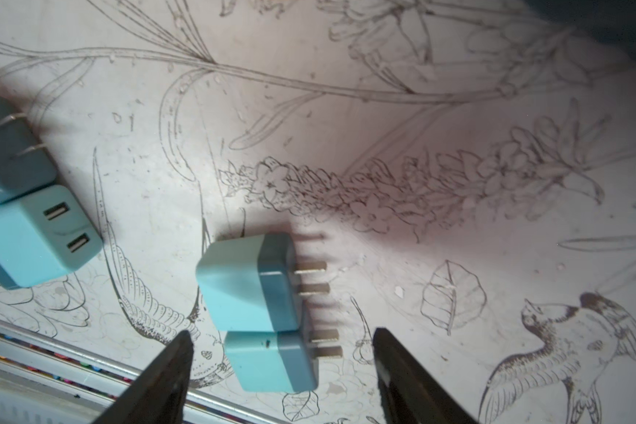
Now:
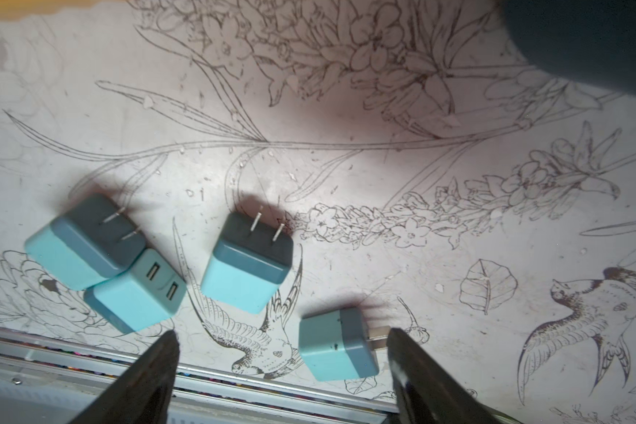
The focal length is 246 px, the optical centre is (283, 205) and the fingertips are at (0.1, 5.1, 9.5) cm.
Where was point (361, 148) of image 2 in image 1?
[323, 91]
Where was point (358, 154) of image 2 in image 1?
[319, 98]
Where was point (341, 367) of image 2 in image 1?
[272, 374]
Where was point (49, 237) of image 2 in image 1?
out of view
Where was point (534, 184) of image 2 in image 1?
[513, 171]
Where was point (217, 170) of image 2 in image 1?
[153, 92]
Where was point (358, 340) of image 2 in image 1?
[296, 338]
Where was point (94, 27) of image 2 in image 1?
out of view
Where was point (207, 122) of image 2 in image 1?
[145, 24]
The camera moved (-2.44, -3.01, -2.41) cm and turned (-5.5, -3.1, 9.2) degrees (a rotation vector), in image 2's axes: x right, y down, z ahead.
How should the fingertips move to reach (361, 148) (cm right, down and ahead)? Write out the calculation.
Match in image 1: (323, 91)
Lens distortion: small
Corrected for the turn = (323, 91) rotated by (5.5, 3.1, -9.2) degrees = (317, 53)
Parallax in y = 53 − 148 = -95 px
Pixels from centre = 53 − 205 = -152 px
Depth = (focal length × move down − pixels from centre × move ahead) ÷ parallax = (246 × (-3.01) − (-152) × (-2.41)) ÷ (-95) = (-740.46 − 366.32) ÷ (-95) = -1106.78 ÷ (-95) = 11.7 cm
Right of the camera ≈ 3.7 cm
Down from the camera ≈ -2.5 cm
From the fingertips = (right, down, depth) − fingertips = (3.7, -2.5, 11.7) − (0.1, 5.1, 9.5) = (3.6, -7.6, 2.2) cm
If I closed now, would that point be between the fingertips? no
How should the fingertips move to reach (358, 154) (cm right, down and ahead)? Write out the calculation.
Match in image 1: (319, 98)
Lens distortion: small
Corrected for the turn = (319, 98) rotated by (5.5, 3.1, -9.2) degrees = (314, 62)
Parallax in y = 62 − 154 = -92 px
Pixels from centre = 62 − 205 = -143 px
Depth = (focal length × move down − pixels from centre × move ahead) ÷ parallax = (246 × (-3.01) − (-143) × (-2.41)) ÷ (-92) = (-740.46 − 344.63) ÷ (-92) = -1085.09 ÷ (-92) = 11.8 cm
Right of the camera = (x − centre x) × depth ÷ focal length = (358 − 283) × 11.8 ÷ 246 = 3.6 cm
Down from the camera = (y − centre y) × depth ÷ focal length = (154 − 205) × 11.8 ÷ 246 = -2.4 cm
From the fingertips = (right, down, depth) − fingertips = (3.6, -2.4, 11.8) − (0.1, 5.1, 9.5) = (3.5, -7.5, 2.3) cm
If I closed now, would that point be between the fingertips? no
